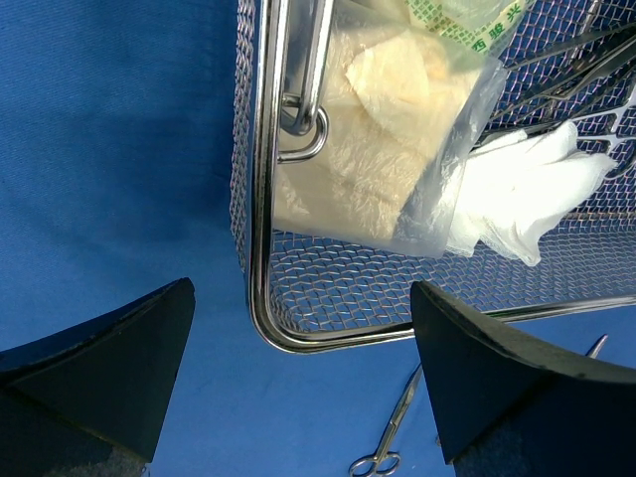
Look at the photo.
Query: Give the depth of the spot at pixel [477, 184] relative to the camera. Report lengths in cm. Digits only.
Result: 19.3
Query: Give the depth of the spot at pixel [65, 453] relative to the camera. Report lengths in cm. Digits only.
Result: 7.5
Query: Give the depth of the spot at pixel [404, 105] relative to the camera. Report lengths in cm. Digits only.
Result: 14.4
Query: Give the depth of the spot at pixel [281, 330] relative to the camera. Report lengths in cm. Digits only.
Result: 12.7
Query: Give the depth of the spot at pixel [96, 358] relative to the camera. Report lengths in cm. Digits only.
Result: 8.4
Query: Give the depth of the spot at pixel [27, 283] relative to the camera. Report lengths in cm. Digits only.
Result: 16.0
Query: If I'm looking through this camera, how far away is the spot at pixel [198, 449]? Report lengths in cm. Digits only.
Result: 25.0
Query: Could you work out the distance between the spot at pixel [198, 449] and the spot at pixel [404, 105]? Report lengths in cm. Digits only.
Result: 23.8
